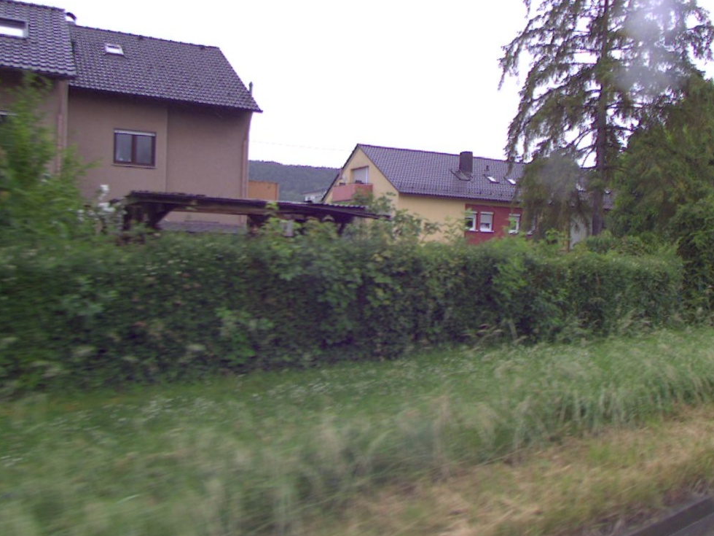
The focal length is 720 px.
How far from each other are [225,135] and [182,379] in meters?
17.9

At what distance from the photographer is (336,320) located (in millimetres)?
9063

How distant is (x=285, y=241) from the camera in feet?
33.6

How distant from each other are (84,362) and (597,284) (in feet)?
28.8

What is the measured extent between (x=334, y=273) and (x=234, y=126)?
16931 mm

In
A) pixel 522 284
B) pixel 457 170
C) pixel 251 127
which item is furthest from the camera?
pixel 457 170

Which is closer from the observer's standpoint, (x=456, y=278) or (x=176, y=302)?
(x=176, y=302)

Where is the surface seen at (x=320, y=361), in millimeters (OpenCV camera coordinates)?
(-461, 1119, 9002)

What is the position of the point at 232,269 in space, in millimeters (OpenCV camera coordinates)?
(-1386, 14, 8075)

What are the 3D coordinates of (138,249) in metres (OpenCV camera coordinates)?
(-2.28, -0.19, 7.56)

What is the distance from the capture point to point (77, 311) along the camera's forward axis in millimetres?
7018

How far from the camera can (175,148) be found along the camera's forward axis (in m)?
23.9

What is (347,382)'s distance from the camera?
8365 millimetres

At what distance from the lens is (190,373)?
7802 millimetres

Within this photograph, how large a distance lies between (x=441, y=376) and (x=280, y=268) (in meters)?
2.35

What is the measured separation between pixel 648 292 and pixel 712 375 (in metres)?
6.93

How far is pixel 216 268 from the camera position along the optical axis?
7.95m

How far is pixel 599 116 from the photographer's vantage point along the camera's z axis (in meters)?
22.6

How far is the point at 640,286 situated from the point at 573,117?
8.06 metres

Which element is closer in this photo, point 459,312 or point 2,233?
point 2,233

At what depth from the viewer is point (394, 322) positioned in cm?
967

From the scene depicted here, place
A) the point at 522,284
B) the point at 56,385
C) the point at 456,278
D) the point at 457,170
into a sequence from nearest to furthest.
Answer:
the point at 56,385 → the point at 456,278 → the point at 522,284 → the point at 457,170

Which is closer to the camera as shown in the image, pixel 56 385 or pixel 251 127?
pixel 56 385
